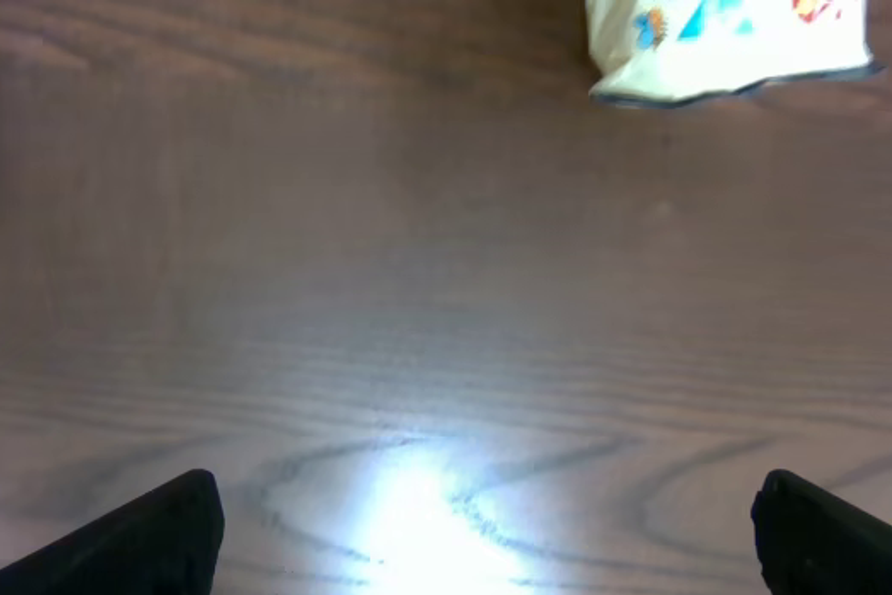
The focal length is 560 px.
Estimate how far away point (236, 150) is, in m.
0.27
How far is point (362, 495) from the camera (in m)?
0.30
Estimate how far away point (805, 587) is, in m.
0.08
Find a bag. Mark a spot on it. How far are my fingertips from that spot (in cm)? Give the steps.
Where the fingertips would meet: at (477, 503), depth: about 9.5 cm
Bag: at (681, 51), depth: about 24.4 cm
Ahead = object depth - fingertip depth = 24.4 - 9.5 = 14.9 cm
Right of the fingertips: about 8.9 cm
Down from the fingertips: about -14.7 cm
Total distance = sqrt(ahead^2 + right^2 + down^2) = sqrt(14.9^2 + 8.9^2 + (-14.7)^2) = 22.7 cm
